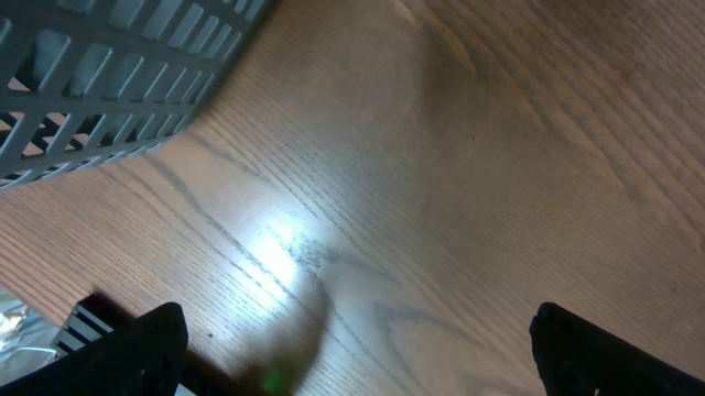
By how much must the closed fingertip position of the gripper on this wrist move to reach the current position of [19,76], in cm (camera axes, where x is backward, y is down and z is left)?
(-3.4, -7.8, 12.1)

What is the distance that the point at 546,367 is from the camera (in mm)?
85

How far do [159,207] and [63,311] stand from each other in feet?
0.543

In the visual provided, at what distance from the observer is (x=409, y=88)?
0.986ft

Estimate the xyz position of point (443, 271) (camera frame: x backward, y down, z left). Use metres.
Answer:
(-0.327, 0.066, -0.081)

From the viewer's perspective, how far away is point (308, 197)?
0.325 m

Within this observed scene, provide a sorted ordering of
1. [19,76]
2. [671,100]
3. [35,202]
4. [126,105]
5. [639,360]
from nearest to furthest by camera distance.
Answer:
[639,360] < [19,76] < [126,105] < [671,100] < [35,202]

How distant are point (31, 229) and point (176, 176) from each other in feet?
0.554

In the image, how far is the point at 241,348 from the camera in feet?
1.182

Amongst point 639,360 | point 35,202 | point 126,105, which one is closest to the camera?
point 639,360

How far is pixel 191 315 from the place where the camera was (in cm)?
35.8

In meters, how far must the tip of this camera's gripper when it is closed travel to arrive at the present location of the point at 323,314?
0.264

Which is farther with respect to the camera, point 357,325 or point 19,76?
point 357,325

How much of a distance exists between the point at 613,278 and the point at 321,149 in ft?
0.933

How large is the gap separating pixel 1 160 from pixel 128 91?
6.5 cm

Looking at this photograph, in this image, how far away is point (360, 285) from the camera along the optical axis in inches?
13.25

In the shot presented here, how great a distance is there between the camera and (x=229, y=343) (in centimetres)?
36.1

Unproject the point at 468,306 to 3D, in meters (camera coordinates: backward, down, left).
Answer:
(-0.332, 0.100, -0.106)

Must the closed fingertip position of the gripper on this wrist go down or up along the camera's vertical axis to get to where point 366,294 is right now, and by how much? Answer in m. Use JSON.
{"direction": "down", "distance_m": 0.057}

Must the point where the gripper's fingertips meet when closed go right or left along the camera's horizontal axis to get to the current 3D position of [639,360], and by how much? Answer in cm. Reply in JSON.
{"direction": "right", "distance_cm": 5.2}

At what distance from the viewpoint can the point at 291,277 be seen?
0.341m

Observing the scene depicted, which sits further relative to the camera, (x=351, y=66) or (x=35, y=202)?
(x=35, y=202)

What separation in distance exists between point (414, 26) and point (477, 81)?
0.225 ft

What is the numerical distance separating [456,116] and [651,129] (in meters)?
0.159

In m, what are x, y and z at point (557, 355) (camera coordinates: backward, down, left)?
(-0.079, 0.035, -0.045)

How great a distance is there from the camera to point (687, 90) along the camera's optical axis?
11.15 inches

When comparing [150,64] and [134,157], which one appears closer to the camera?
[150,64]
